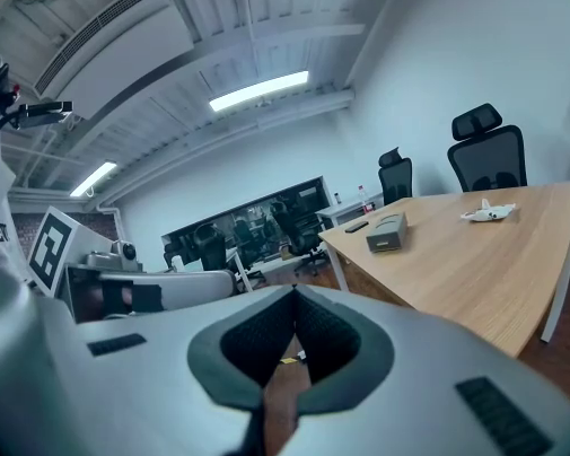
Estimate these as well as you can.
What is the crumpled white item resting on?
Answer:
The wooden table
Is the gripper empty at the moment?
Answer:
Yes, it's empty.
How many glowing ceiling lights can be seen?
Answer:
Two
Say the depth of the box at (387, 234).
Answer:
53cm
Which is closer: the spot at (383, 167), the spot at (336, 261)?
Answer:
the spot at (336, 261)
